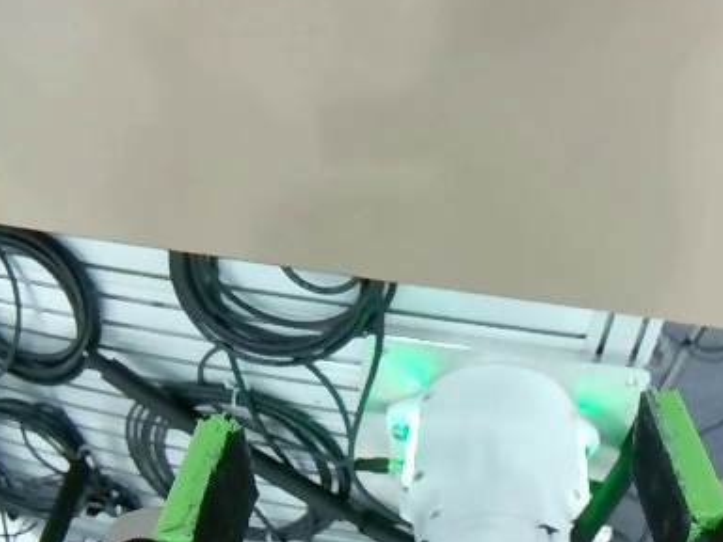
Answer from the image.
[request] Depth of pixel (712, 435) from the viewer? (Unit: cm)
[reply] 151.8 cm
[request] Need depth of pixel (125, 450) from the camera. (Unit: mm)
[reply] 695 mm
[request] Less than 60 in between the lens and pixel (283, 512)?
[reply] yes
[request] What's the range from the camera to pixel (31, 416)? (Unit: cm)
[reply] 65.9 cm
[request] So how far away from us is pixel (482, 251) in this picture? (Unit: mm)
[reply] 341 mm
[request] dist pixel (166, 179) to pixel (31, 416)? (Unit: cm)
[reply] 44.8 cm
